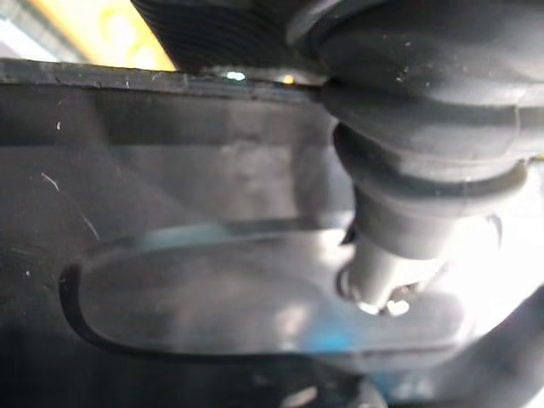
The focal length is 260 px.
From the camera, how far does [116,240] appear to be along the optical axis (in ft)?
0.262

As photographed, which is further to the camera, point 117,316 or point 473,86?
point 117,316

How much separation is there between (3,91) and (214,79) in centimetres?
4.9

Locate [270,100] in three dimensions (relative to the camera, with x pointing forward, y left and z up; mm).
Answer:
(70, 2, 30)

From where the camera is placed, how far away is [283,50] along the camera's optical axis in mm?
72

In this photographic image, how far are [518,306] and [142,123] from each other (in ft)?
0.679

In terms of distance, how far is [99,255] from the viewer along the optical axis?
81 millimetres

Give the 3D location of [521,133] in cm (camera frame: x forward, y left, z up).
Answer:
(4.2, -3.9, 1.2)

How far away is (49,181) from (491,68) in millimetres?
115

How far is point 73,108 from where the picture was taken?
0.214ft

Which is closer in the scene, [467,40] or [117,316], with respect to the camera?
[467,40]

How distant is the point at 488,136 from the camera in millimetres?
69

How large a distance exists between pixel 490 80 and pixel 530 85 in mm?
11

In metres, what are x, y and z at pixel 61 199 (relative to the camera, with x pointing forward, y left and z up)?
(0.072, 0.061, 0.003)

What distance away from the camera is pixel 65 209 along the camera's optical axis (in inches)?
2.89

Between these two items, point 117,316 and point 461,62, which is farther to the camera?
point 117,316

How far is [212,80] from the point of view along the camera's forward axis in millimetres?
66

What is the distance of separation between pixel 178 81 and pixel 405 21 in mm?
56

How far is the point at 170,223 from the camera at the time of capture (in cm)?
8.2

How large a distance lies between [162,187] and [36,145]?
0.031 m

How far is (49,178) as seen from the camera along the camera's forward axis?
7.0 centimetres
